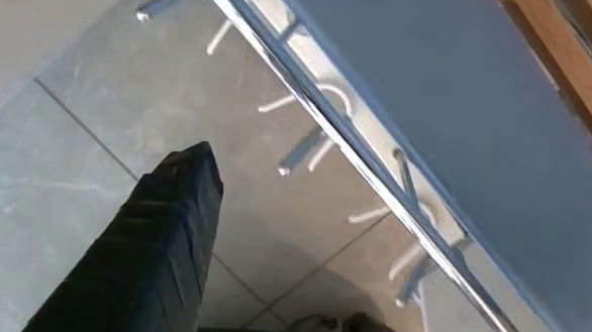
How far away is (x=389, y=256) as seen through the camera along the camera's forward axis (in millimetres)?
824

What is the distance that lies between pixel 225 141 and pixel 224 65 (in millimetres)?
92

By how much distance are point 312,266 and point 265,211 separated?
0.09 meters

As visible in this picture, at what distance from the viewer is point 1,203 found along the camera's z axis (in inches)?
34.87

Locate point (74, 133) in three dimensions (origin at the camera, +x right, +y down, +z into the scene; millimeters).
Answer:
(-253, -37, 834)

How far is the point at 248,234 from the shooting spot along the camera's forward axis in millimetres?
844

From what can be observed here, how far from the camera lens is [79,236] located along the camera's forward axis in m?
0.89

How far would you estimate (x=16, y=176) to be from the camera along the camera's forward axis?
86.8 centimetres

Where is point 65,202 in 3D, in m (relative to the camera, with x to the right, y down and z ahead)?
(-0.276, 0.046, 0.871)

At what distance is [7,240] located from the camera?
905 mm

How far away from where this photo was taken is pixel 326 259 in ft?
2.75

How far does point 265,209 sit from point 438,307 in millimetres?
541

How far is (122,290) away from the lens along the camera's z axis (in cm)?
9.0

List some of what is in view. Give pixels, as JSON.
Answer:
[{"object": "slotted wooden strip", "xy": [582, 66]}, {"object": "blue plate", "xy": [420, 57]}]

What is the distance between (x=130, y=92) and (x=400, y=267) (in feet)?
1.29
